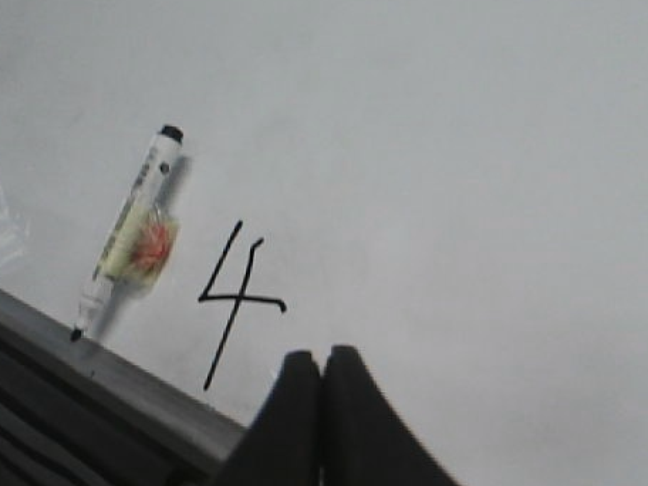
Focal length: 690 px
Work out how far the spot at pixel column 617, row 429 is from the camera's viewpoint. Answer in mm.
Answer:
It's roughly 250 mm from the lens.
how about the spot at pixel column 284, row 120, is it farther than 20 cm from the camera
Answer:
Yes
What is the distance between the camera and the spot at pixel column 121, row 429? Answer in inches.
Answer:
The depth is 15.7 in.
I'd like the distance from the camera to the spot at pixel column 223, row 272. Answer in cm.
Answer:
Approximately 37.0 cm.
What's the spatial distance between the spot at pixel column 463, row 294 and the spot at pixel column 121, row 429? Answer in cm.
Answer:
It comes to 21.9 cm.
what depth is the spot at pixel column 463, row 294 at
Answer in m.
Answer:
Maybe 0.295 m.
